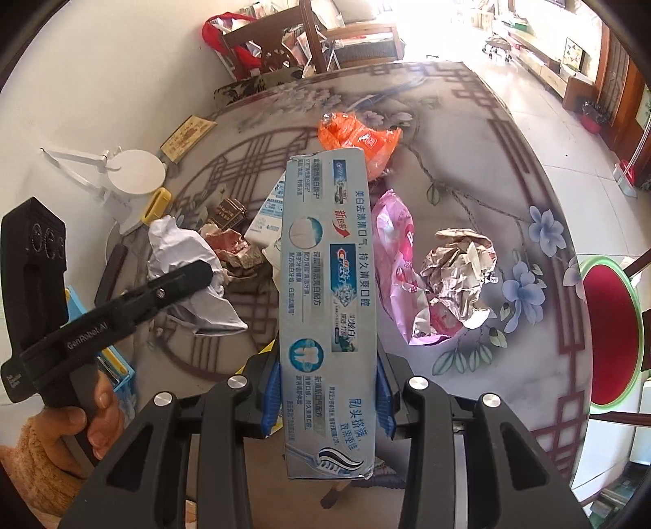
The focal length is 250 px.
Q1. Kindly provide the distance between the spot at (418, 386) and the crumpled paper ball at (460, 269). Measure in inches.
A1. That's roughly 4.8 in.

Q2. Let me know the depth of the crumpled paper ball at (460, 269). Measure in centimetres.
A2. About 16.5 cm.

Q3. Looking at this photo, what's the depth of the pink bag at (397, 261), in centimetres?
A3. Depth: 20.4 cm.

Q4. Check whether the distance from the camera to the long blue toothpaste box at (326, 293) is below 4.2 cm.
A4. nope

